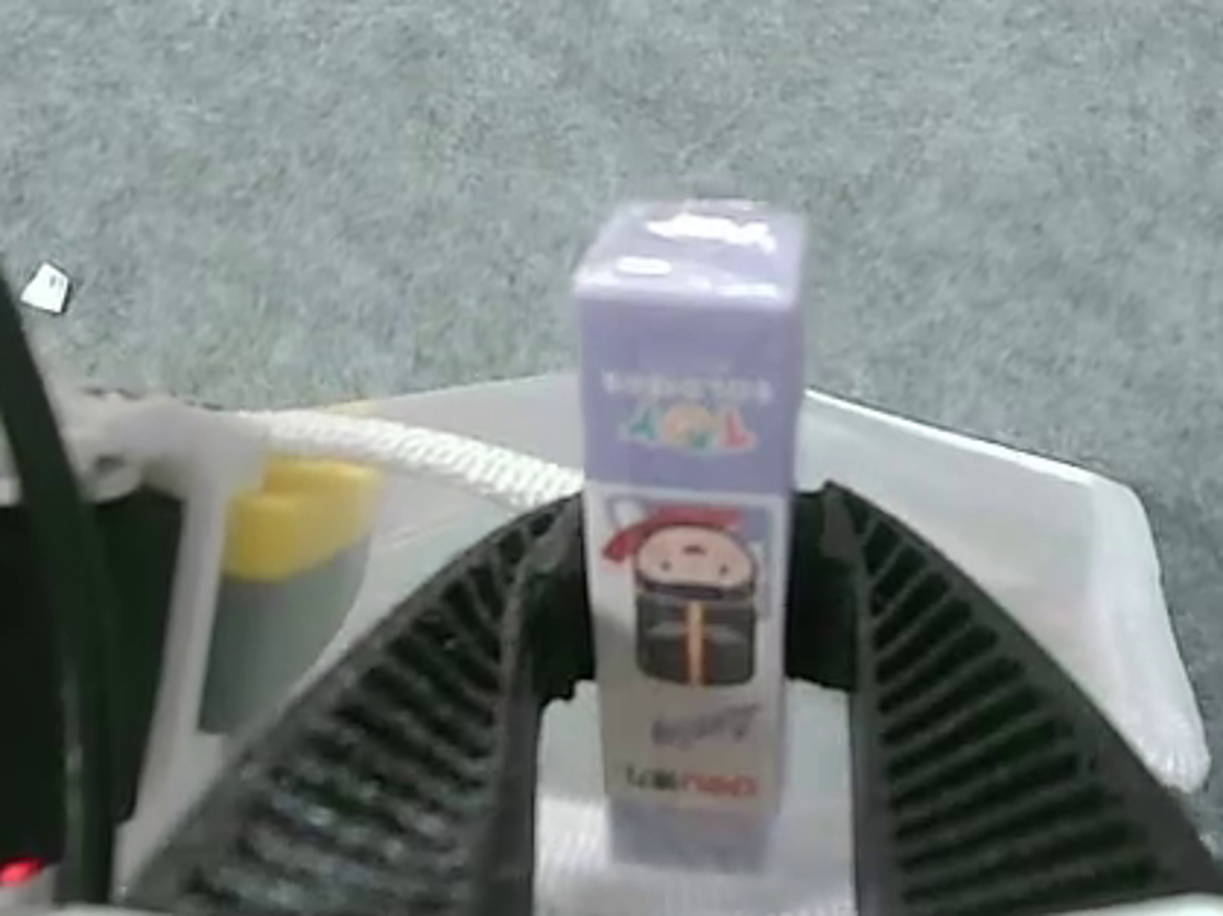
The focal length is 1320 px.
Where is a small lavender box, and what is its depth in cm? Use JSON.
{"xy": [690, 287], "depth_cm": 10.7}
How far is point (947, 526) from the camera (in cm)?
30.3
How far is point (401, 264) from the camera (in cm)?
36.0
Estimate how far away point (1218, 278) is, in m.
0.323
